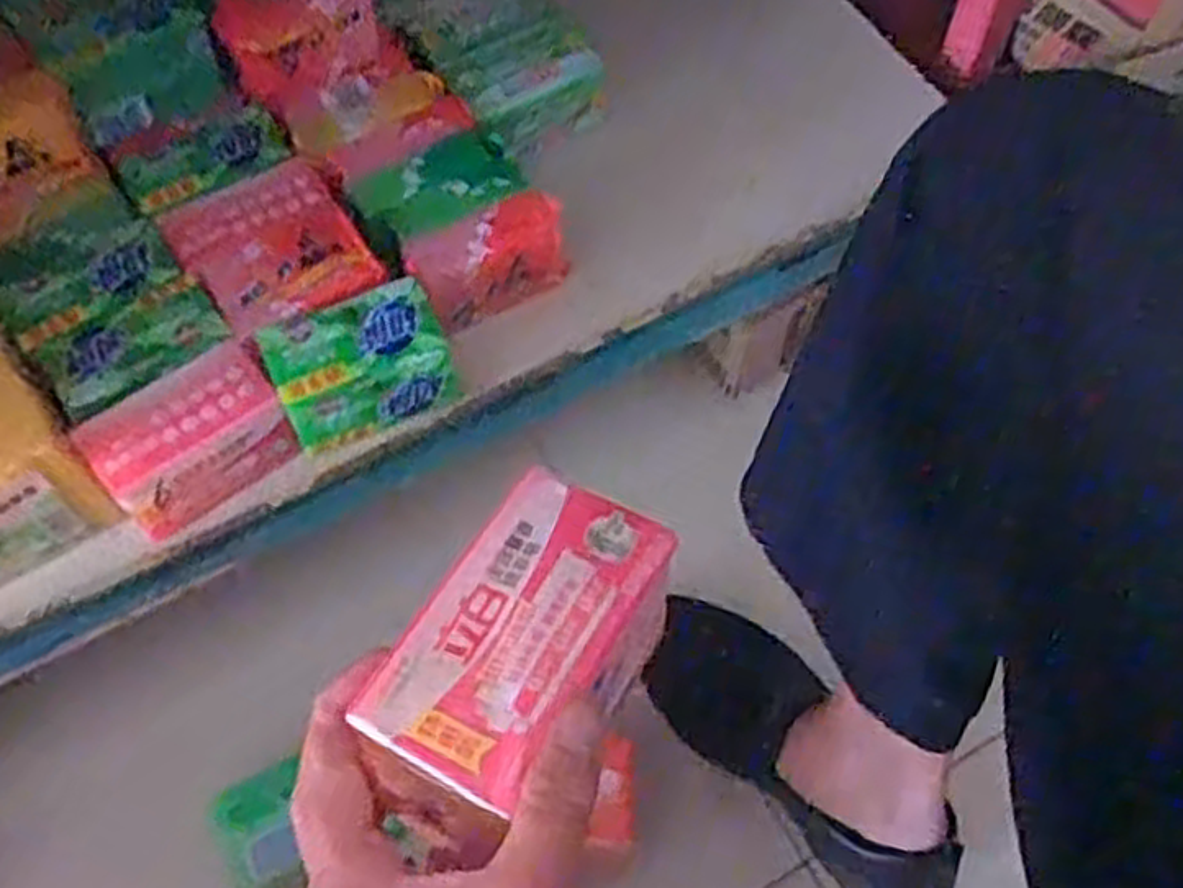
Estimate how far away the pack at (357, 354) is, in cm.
73.0
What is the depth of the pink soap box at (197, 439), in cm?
70.0
